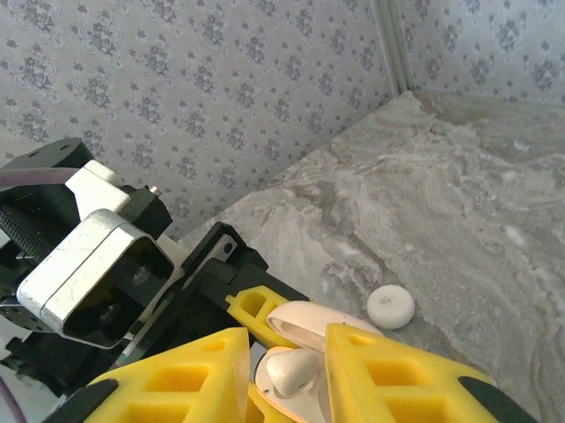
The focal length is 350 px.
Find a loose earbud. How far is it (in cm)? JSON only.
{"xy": [390, 306], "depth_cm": 35.7}
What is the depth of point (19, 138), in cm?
56.1
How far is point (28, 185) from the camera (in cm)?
15.3
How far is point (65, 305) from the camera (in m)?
0.110
